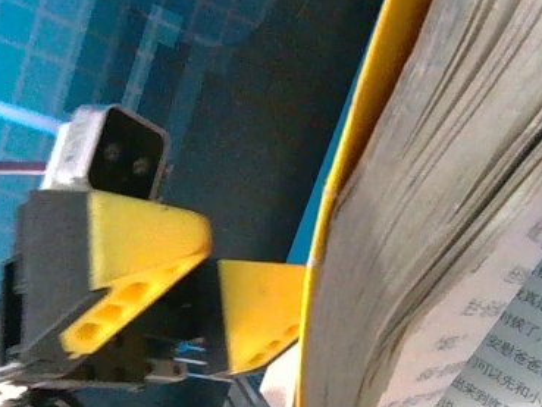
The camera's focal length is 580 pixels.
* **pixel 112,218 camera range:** 19.2 centimetres.
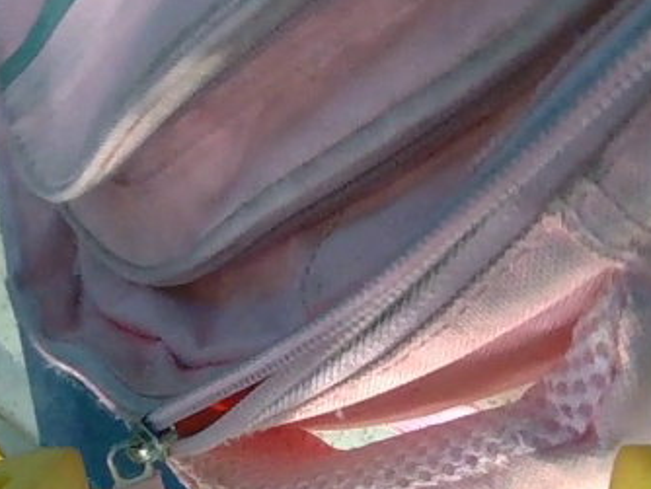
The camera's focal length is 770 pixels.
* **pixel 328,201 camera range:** 16.9 centimetres.
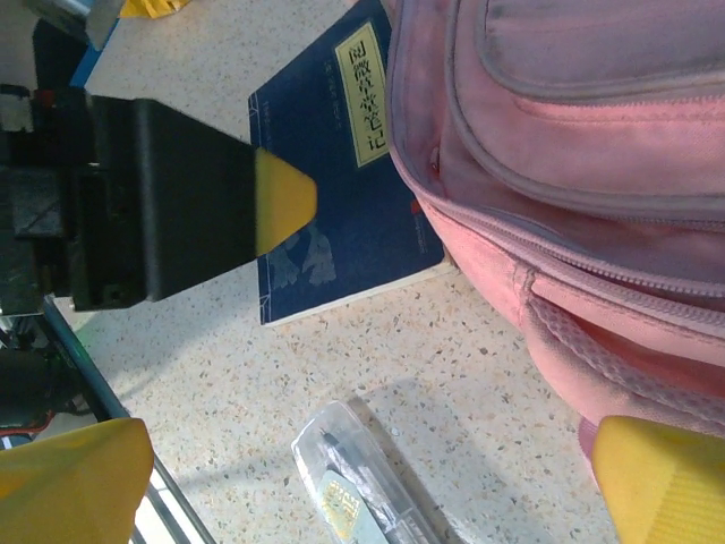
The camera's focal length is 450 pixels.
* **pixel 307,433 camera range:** 24.4 centimetres.
